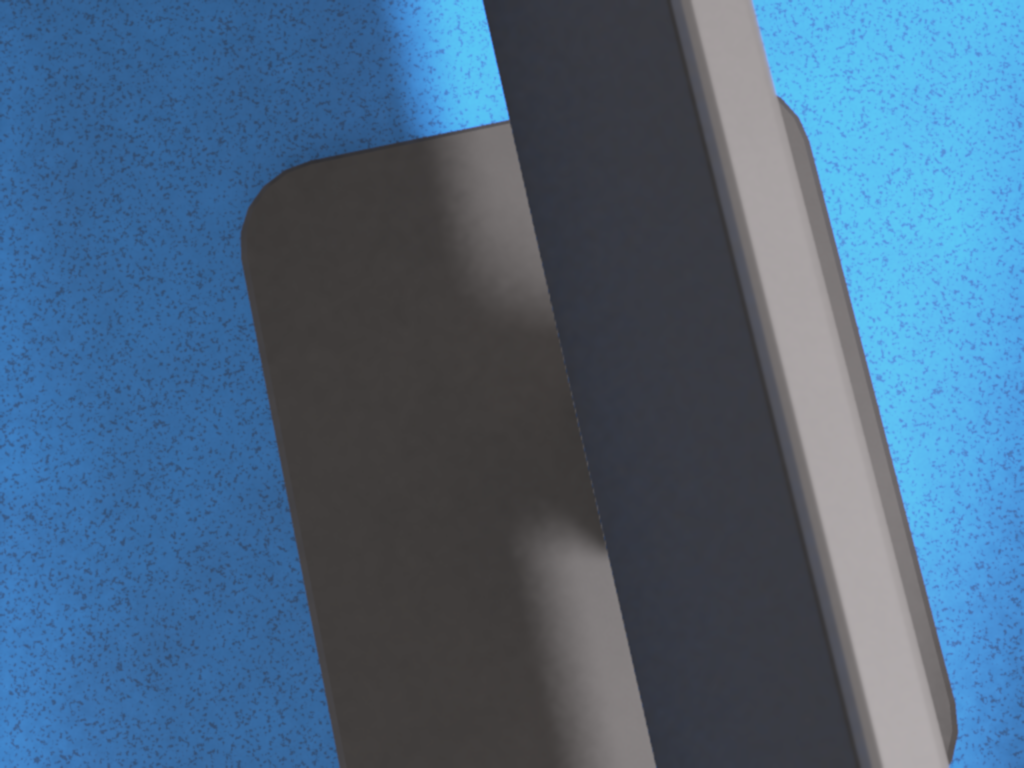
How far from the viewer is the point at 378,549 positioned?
0.698 metres

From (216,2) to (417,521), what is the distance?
0.573 feet

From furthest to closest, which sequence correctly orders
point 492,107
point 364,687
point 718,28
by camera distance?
point 492,107 > point 364,687 > point 718,28

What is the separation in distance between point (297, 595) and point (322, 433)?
0.047m

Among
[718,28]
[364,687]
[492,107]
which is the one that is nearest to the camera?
[718,28]

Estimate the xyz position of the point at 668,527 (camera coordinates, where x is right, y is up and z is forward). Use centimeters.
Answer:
(2.8, -2.5, 43.8)

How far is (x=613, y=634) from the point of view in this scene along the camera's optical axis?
2.266ft

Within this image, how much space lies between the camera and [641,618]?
552mm

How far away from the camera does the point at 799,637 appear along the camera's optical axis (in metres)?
0.296

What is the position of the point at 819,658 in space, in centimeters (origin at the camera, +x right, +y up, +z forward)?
(3.5, -3.1, 28.3)

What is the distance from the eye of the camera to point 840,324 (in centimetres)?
71.2

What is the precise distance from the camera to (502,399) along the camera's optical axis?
708 mm

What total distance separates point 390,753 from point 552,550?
0.237ft

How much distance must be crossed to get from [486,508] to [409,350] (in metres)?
0.051

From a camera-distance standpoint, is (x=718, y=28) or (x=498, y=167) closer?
(x=718, y=28)

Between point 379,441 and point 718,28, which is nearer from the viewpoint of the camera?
point 718,28

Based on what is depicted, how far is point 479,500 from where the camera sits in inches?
27.59

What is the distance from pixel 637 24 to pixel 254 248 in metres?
0.403

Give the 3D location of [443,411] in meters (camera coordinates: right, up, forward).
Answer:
(-0.020, -0.008, 0.708)

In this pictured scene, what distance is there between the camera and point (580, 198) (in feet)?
1.571

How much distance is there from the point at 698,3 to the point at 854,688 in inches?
3.16

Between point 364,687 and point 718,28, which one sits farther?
point 364,687

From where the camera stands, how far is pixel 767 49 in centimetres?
74.5
